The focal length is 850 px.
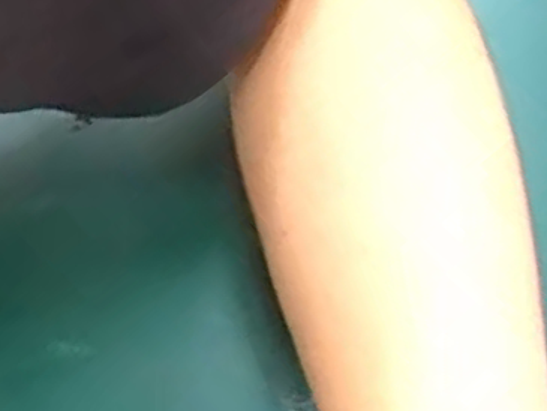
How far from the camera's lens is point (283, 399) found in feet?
0.804

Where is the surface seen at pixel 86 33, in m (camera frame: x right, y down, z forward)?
(-0.051, -0.046, 0.239)

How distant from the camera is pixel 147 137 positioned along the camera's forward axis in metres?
0.329

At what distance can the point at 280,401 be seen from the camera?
9.63 inches

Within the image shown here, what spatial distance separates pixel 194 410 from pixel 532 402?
0.316ft

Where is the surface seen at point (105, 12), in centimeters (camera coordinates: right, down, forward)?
(-4.4, -5.1, 23.3)

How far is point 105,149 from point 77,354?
0.319 ft

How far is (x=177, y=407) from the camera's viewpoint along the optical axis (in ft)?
0.801

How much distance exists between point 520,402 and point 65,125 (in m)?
0.209

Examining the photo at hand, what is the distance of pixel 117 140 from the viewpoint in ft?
1.090

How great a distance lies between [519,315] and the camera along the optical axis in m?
0.217

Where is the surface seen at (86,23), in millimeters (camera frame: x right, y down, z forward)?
(-50, -49, 236)

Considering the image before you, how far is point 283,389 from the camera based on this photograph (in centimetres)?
24.7

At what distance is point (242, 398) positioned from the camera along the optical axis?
246 mm

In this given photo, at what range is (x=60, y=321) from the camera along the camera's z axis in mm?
265
